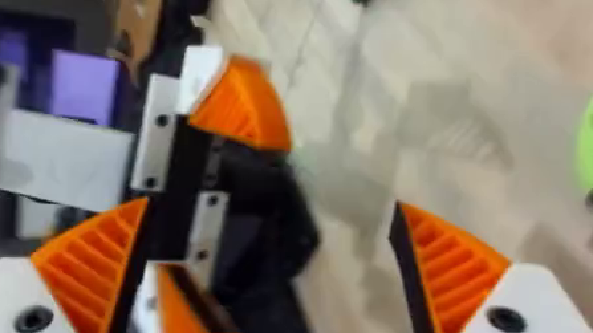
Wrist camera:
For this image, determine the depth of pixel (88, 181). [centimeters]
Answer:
Somewhere near 31.4cm.
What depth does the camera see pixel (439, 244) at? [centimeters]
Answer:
It's 14.5cm away.
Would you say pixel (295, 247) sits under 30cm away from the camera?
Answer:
No.
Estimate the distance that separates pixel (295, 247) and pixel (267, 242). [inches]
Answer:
My estimate is 2.6in.
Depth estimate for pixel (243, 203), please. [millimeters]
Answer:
495mm.
